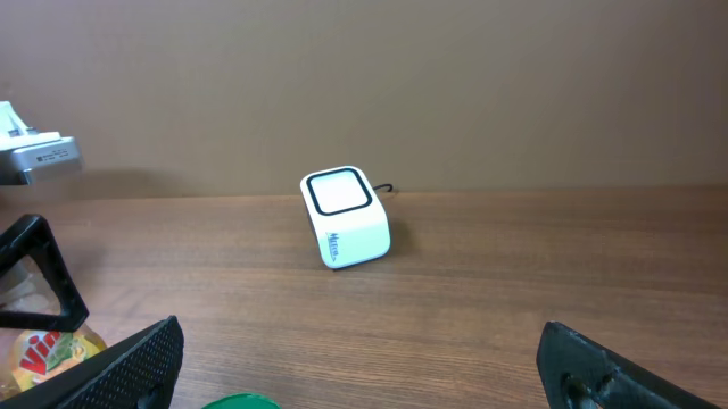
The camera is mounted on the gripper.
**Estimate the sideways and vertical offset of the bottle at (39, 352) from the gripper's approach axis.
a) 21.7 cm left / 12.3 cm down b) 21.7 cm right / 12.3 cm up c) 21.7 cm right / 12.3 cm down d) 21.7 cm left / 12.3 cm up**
a

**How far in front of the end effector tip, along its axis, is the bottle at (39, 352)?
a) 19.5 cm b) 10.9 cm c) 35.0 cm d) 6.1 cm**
b

